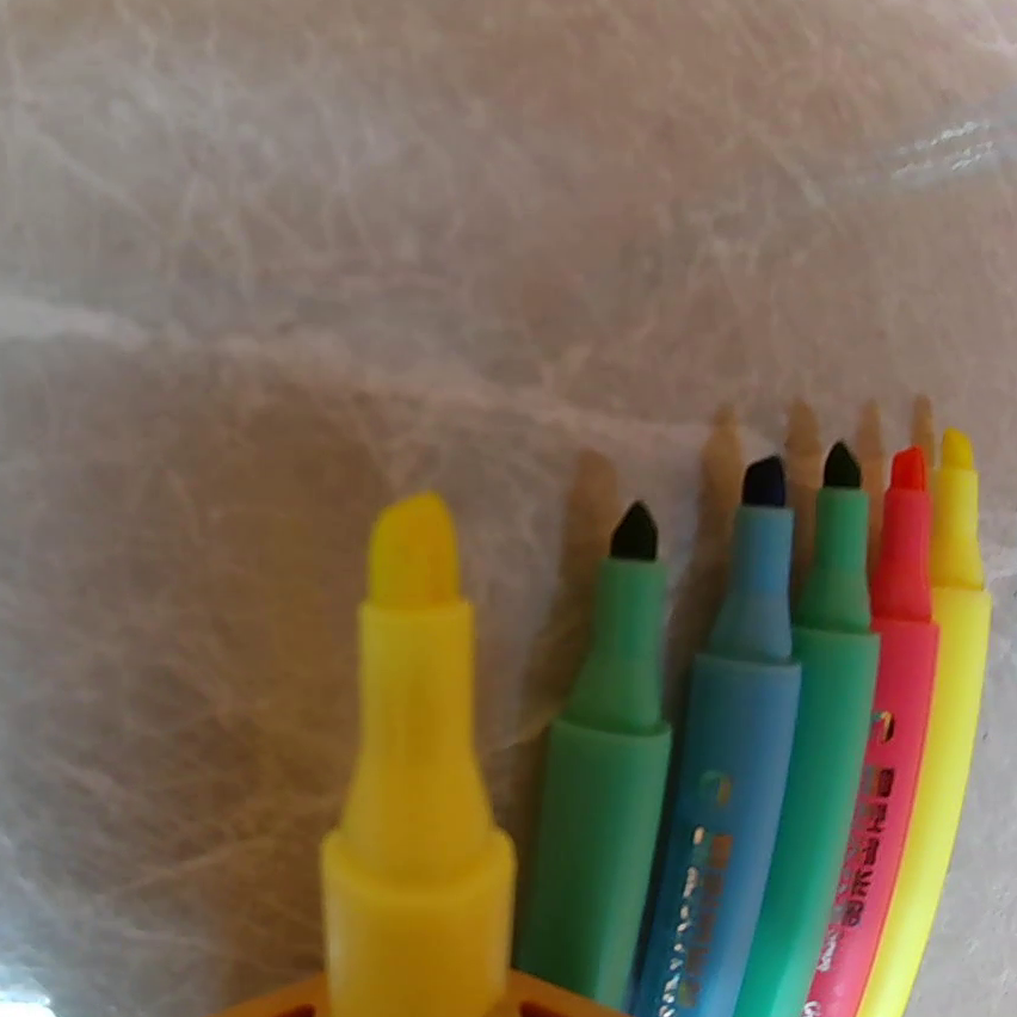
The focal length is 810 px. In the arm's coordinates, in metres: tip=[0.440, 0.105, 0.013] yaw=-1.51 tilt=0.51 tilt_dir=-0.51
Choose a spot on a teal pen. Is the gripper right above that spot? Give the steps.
Teal pen: at (837, 648)
Spot straight below the gripper: (401, 957)
Gap right in the image ≈ 0.054 m
Gap up in the image ≈ 0.039 m
Image right, in the arm's axes = (cos(yaw), sin(yaw)) = (cos(-1.51), sin(-1.51)) = (0.061, -0.998)
Image up, in the arm's axes = (-sin(yaw), cos(yaw)) = (0.998, 0.061)
Move = gap right × image right + gap up × image up = 0.054 × (0.061, -0.998) + 0.039 × (0.998, 0.061) = (0.042, -0.052) m
New position = tip + move = (0.440, 0.105) + (0.042, -0.052) = (0.482, 0.053) m
Distance to move = √(0.042² + (-0.052)²) = 0.067 m
Lined up (within 0.02 m)? 0.067 ≥ 0.02, so no
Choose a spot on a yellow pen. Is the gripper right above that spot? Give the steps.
Yellow pen: at (959, 602)
Spot straight below the gripper: (401, 957)
Gap right in the image ≈ 0.084 m
Gap up in the image ≈ 0.044 m
Image right, in the arm's axes = (cos(yaw), sin(yaw)) = (cos(-1.51), sin(-1.51)) = (0.061, -0.998)
Image up, in the arm's axes = (-sin(yaw), cos(yaw)) = (0.998, 0.061)
Move = gap right × image right + gap up × image up = 0.084 × (0.061, -0.998) + 0.044 × (0.998, 0.061) = (0.049, -0.081) m
New position = tip + move = (0.440, 0.105) + (0.049, -0.081) = (0.489, 0.024) m
Distance to move = √(0.049² + (-0.081)²) = 0.095 m
Lined up (within 0.02 m)? 0.095 ≥ 0.02, so no
